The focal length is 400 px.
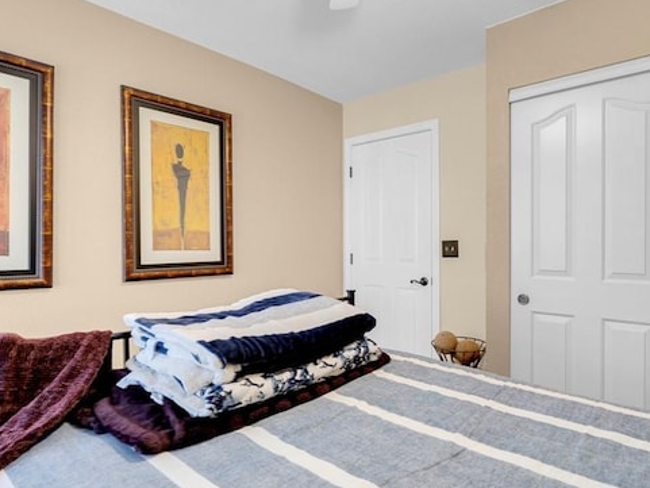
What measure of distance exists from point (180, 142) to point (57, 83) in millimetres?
631

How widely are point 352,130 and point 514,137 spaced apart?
1.54 m

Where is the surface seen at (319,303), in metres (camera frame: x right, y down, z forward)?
(-0.02, 0.24, 1.61)

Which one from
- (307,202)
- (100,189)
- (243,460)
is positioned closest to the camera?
(243,460)

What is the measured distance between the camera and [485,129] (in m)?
2.51

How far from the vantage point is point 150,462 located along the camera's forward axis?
916 mm

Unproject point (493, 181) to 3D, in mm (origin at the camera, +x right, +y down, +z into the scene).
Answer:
(997, -366, 2310)

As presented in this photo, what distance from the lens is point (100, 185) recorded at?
7.15 feet

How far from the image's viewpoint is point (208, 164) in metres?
2.61

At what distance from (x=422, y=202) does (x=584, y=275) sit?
129 centimetres

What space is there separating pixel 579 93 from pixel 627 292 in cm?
104

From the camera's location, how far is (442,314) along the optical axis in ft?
9.44

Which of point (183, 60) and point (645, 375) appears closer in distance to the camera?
point (645, 375)

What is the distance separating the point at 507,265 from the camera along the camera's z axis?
2.26m

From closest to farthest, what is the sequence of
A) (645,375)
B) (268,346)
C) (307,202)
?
(268,346), (645,375), (307,202)

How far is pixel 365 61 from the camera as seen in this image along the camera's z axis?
2745 mm

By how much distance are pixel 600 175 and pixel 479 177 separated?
0.85 meters

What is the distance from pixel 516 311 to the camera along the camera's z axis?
2221 millimetres

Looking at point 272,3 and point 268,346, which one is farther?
point 272,3

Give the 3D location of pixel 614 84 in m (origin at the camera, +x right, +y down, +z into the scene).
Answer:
(1.44, -0.79, 1.92)

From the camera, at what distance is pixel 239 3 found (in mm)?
2151

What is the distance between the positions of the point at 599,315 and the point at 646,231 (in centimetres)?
46
